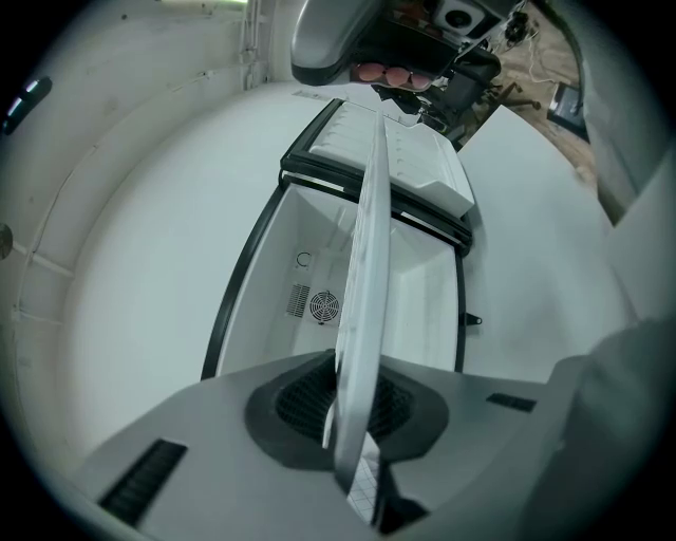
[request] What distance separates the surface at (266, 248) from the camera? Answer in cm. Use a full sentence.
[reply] The camera is separated from the surface at (266, 248) by 25.9 cm.
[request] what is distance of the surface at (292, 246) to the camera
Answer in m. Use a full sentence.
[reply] From the viewpoint of this photo, the surface at (292, 246) is 0.438 m away.
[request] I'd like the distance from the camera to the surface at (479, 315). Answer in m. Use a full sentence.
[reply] The camera is separated from the surface at (479, 315) by 0.273 m.
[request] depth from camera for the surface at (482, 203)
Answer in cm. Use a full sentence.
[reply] In this image, the depth of the surface at (482, 203) is roughly 30.8 cm.
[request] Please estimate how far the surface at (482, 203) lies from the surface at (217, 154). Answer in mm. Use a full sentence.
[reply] The distance separating the surface at (482, 203) and the surface at (217, 154) is roughly 1418 mm.
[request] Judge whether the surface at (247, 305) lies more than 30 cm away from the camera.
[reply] nope
